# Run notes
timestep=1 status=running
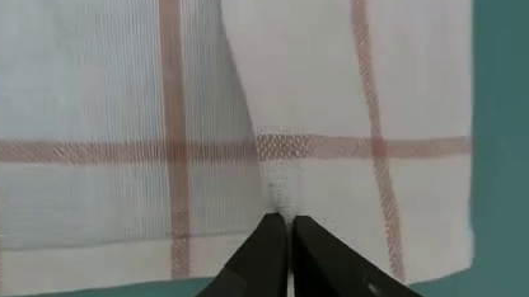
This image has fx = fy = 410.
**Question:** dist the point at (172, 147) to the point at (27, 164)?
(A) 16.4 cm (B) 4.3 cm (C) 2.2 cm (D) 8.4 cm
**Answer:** (B)

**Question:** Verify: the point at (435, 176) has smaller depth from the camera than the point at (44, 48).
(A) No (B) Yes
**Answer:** (A)

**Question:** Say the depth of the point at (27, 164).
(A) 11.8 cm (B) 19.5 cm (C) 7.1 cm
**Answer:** (A)

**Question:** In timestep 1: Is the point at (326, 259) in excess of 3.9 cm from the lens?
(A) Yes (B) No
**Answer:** (A)

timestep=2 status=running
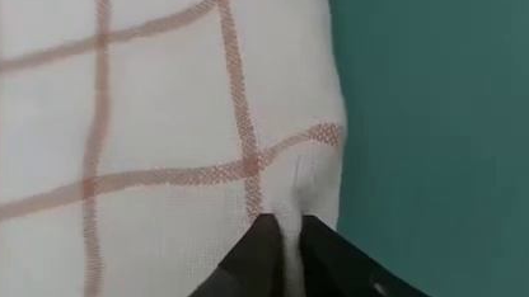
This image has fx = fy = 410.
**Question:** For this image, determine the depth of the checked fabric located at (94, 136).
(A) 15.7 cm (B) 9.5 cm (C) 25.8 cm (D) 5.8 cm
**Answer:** (A)

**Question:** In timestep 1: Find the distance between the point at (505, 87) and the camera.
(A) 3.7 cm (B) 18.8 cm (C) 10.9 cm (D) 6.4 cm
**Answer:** (B)

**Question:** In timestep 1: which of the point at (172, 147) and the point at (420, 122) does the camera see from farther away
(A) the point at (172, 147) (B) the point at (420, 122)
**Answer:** (B)

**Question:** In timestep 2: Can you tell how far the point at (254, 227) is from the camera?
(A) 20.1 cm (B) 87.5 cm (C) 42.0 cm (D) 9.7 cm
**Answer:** (D)

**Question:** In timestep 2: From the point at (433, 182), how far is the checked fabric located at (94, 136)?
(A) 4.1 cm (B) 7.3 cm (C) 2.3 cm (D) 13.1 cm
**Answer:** (D)

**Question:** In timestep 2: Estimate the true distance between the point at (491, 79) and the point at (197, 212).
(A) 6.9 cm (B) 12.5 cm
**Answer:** (B)

